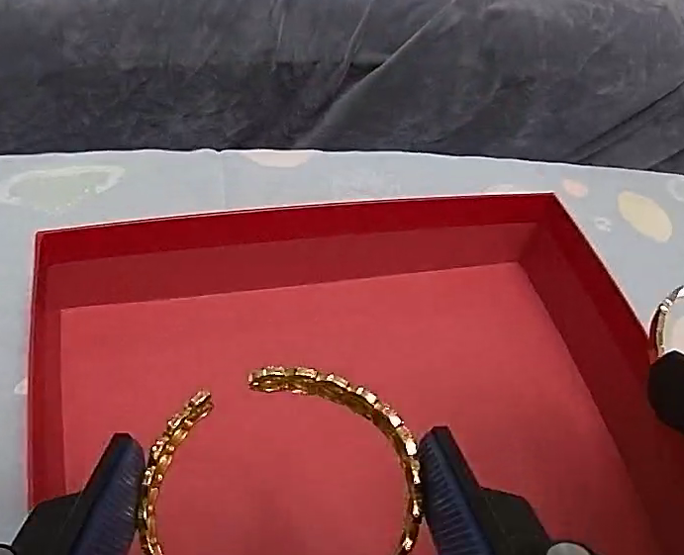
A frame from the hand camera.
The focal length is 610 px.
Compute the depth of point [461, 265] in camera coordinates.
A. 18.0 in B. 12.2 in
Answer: B
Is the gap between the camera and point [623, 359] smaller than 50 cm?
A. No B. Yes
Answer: B
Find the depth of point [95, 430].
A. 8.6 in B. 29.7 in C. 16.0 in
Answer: A
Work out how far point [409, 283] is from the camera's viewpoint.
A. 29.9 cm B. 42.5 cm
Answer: A
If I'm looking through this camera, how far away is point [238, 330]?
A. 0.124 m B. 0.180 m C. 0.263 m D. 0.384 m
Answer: C
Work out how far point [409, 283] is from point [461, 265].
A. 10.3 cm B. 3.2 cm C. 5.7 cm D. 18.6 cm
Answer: B
